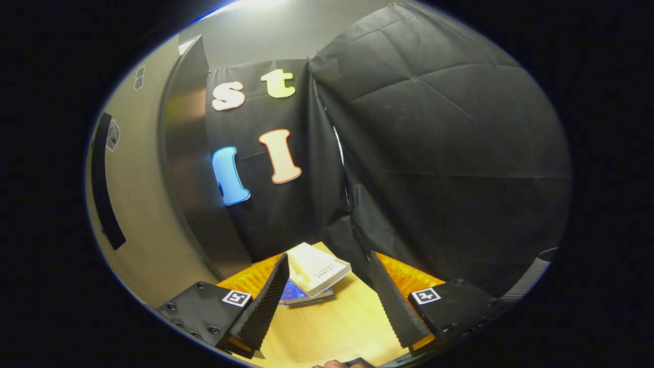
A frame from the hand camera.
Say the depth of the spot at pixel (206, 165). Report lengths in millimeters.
Seen from the camera, the spot at pixel (206, 165) lies at a depth of 415 millimeters.
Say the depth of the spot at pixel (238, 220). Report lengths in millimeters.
Seen from the camera, the spot at pixel (238, 220) lies at a depth of 656 millimeters.
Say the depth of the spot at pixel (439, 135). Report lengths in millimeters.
Seen from the camera, the spot at pixel (439, 135) lies at a depth of 368 millimeters.
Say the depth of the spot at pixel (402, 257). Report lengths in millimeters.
Seen from the camera, the spot at pixel (402, 257) lies at a depth of 664 millimeters.
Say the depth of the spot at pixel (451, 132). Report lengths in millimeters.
Seen from the camera, the spot at pixel (451, 132) lies at a depth of 330 millimeters.
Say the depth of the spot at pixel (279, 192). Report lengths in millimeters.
Seen from the camera, the spot at pixel (279, 192) lies at a depth of 798 millimeters.
